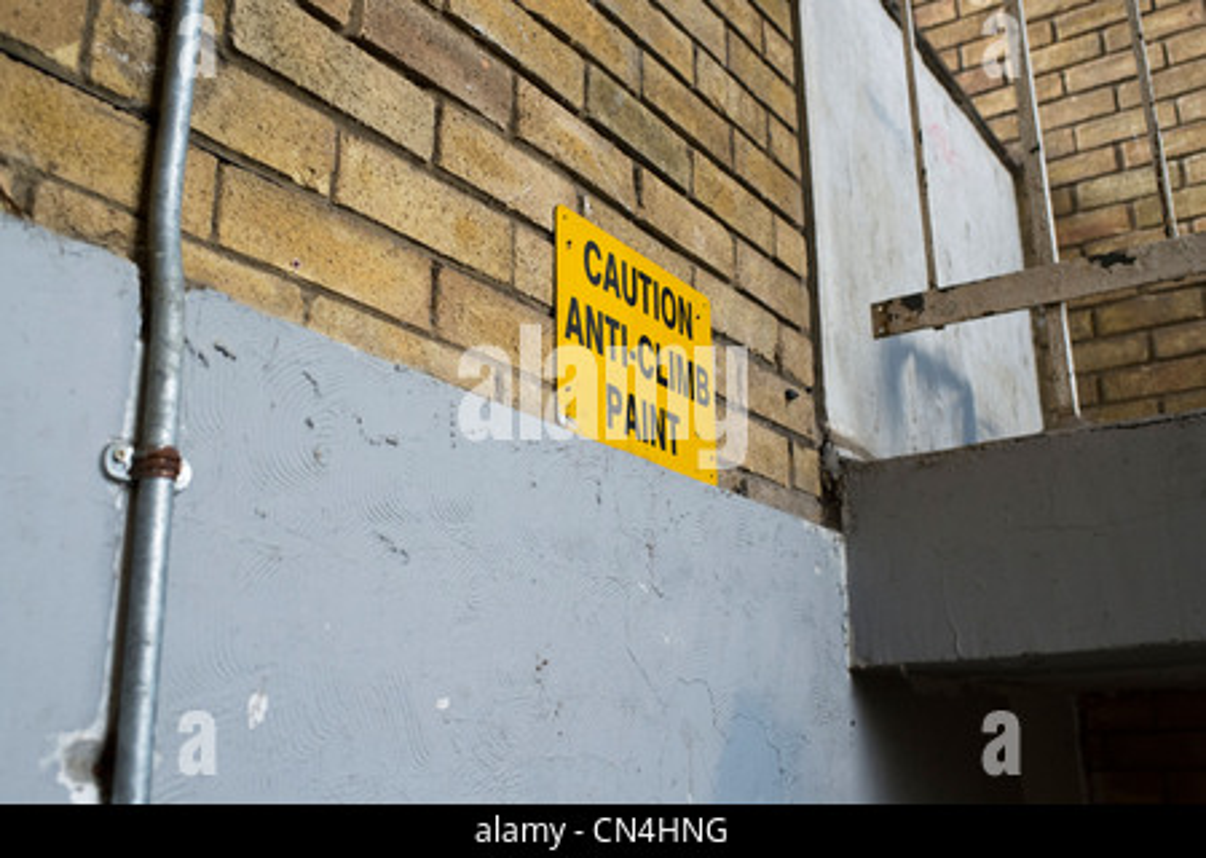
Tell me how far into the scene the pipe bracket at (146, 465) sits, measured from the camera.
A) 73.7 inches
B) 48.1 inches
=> B
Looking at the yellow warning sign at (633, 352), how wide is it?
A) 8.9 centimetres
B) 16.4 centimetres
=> B
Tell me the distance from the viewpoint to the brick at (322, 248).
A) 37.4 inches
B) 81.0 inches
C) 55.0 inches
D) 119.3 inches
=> C
